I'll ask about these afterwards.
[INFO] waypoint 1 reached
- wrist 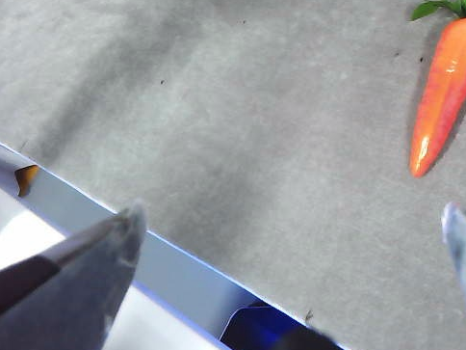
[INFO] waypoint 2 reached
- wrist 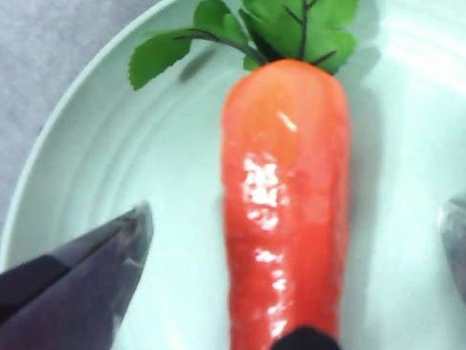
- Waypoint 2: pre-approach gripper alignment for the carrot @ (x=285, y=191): Left: 3 millimeters, then up: 16 millimeters.
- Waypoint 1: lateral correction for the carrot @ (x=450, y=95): Right: 125 millimeters.
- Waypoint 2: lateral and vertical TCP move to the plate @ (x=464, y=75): Right: 55 millimeters, then up: 38 millimeters.
